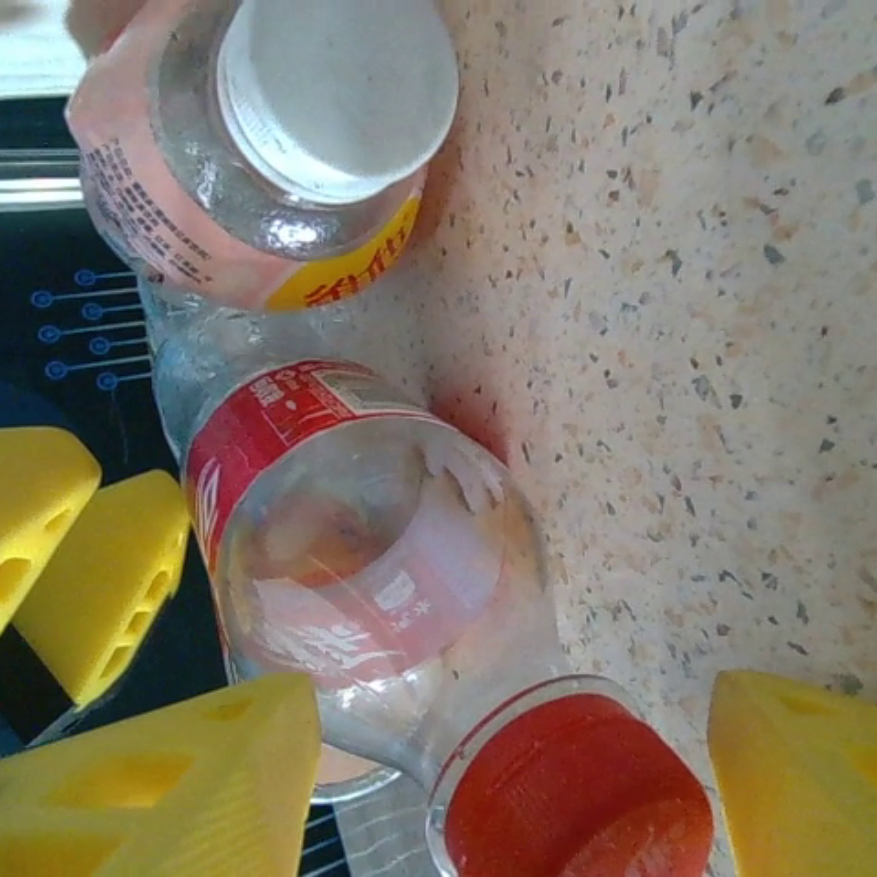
[request] distance gripper fingertips→the red cap located at x=576, y=790 (centimeters)?
[reply] 1.4
